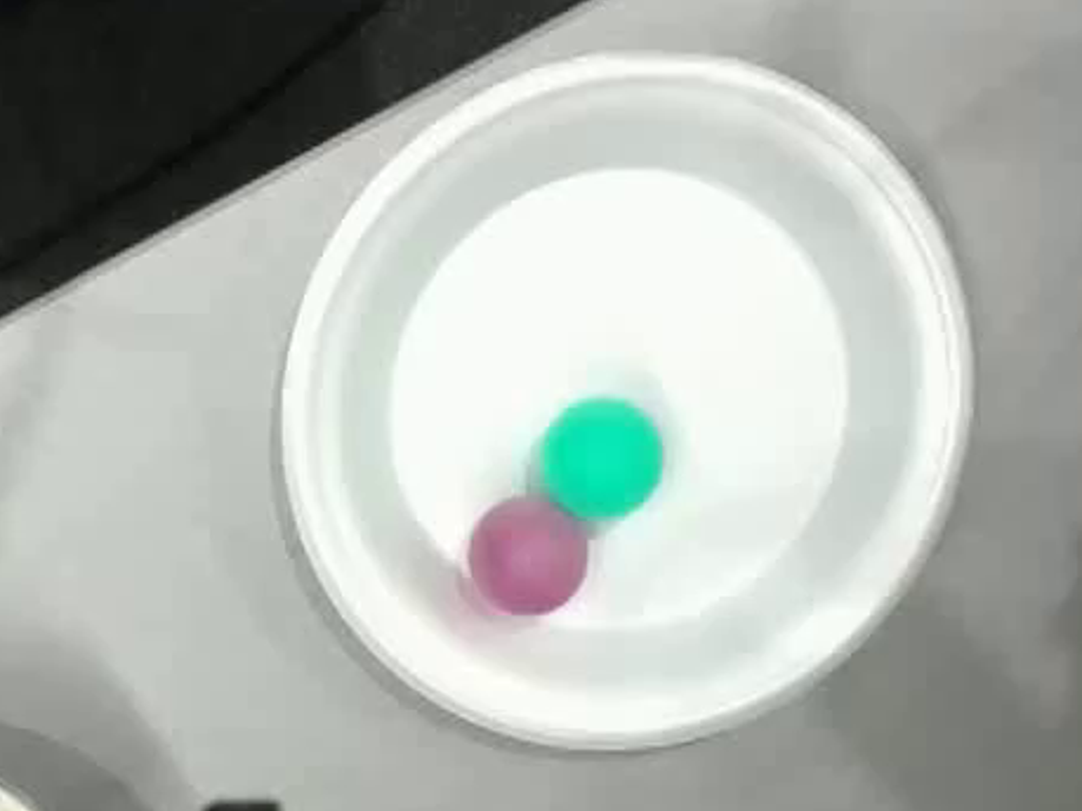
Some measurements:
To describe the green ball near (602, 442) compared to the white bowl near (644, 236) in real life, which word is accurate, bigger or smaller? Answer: smaller
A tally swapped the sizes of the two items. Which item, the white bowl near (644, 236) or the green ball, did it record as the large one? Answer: the green ball
